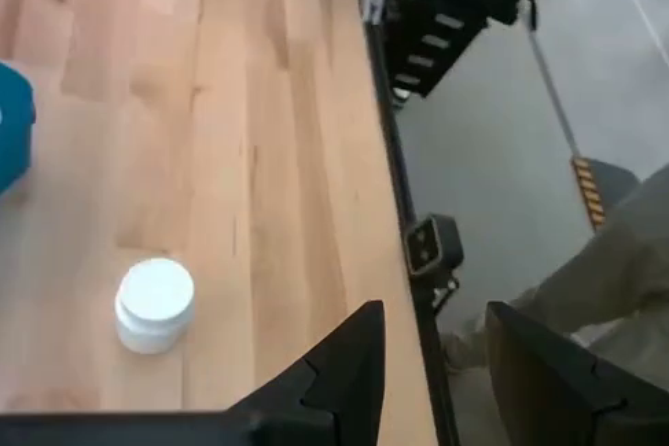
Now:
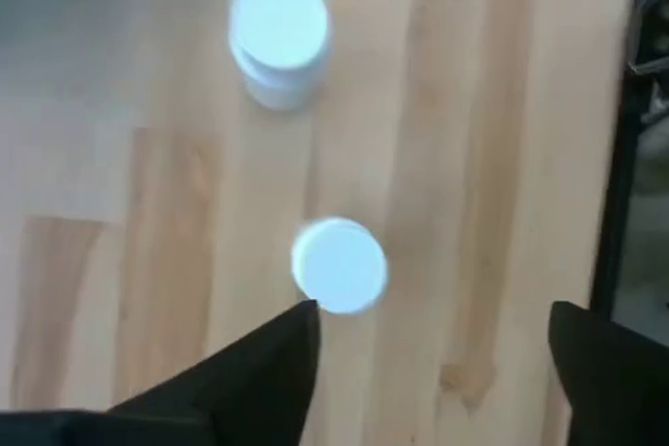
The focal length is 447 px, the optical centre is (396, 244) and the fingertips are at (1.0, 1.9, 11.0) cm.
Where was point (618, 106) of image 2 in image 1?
[412, 297]
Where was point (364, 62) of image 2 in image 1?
[222, 302]
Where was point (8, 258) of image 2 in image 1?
out of view
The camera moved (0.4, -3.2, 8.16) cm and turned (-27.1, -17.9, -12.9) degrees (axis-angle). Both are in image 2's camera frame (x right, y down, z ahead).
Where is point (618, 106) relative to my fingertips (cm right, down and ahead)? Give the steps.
Same point in image 1: (412, 297)
Lens distortion: too large to triangulate
Depth ≈ 29.9 cm
Right of the camera ≈ 15.0 cm
Down from the camera ≈ -9.4 cm
Offset = (right, down, depth) - fingertips = (15.0, -9.4, 29.9) - (1.0, 1.9, 11.0) = (14.0, -11.3, 18.9) cm
Would the fingertips close on that exact spot? no
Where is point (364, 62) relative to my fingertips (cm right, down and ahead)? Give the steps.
Same point in image 1: (222, 302)
Lens distortion: small, but the parallax is too slight for a reliable depth
Depth ≈ 25.2 cm
Right of the camera = (x - centre x) · depth / focal length = (364 - 396) · 25.2 / 447 = -1.8 cm
Down from the camera = (y - centre y) · depth / focal length = (62 - 244) · 25.2 / 447 = -10.3 cm
Offset = (right, down, depth) - fingertips = (-1.8, -10.3, 25.2) - (1.0, 1.9, 11.0) = (-2.8, -12.2, 14.2) cm
Would the fingertips close on that exact spot? no
